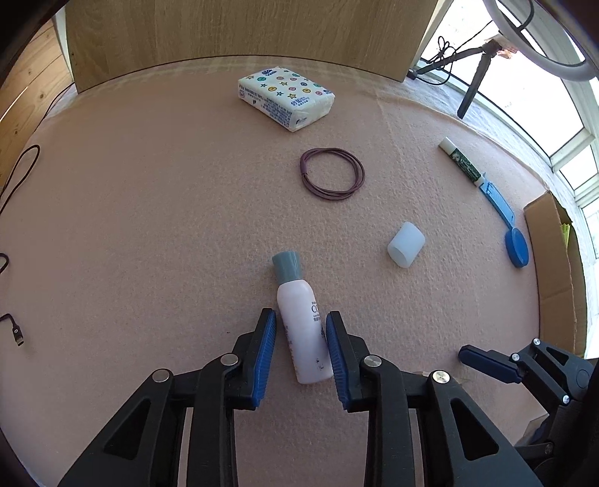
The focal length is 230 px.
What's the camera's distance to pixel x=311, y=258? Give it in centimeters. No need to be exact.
15 cm.
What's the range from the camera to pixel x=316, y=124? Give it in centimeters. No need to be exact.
19 cm.
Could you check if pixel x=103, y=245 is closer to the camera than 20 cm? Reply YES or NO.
YES.
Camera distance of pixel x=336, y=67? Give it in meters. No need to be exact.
0.26 m.
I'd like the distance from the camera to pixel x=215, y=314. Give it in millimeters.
127 mm.
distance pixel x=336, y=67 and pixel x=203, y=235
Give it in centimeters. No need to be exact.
31 cm.
